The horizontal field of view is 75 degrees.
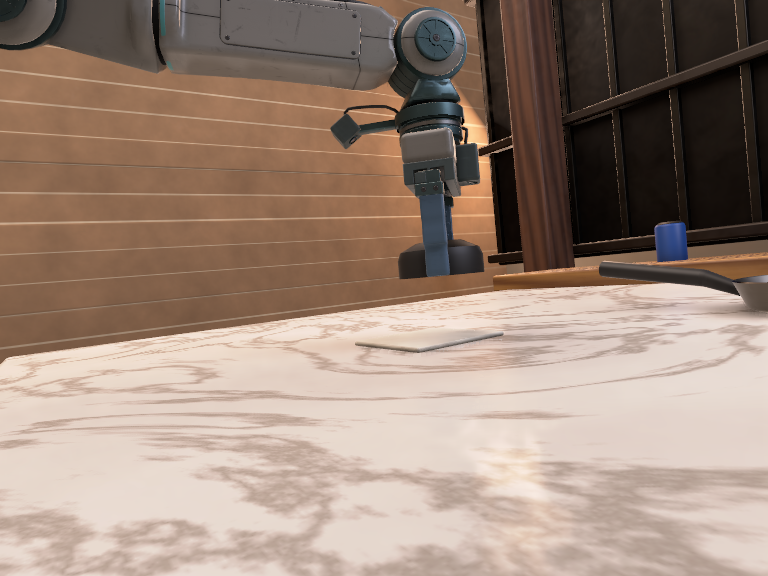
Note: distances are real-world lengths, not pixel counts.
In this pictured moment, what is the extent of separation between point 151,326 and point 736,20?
6.305ft

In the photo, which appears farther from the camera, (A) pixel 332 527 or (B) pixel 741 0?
(B) pixel 741 0

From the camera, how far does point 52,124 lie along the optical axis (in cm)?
153.9

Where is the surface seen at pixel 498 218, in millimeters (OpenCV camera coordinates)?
(471, -286, 2068)

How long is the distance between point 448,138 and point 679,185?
4.308ft

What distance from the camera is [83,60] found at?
1.590 m

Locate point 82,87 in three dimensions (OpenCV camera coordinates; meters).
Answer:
(-0.951, -0.633, 1.586)

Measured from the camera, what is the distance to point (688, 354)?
1.081 ft

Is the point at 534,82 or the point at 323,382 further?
the point at 534,82

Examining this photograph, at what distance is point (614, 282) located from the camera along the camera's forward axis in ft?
3.961

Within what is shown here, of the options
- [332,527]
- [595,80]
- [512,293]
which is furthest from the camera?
[595,80]

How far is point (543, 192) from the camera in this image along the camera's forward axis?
169.4 cm

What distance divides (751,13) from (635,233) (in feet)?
2.091

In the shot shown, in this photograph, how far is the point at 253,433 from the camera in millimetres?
245

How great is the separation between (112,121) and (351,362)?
159.2cm

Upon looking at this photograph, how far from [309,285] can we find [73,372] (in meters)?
1.460

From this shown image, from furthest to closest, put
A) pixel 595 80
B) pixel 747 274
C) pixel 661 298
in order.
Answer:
pixel 595 80, pixel 747 274, pixel 661 298

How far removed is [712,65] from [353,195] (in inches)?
50.62

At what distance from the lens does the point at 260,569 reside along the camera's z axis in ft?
0.412

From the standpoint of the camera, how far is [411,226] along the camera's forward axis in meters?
2.279

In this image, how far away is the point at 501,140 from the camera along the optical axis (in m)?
1.991

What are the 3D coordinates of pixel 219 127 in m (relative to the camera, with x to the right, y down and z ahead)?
(-0.595, -0.580, 1.818)

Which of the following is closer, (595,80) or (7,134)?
(7,134)
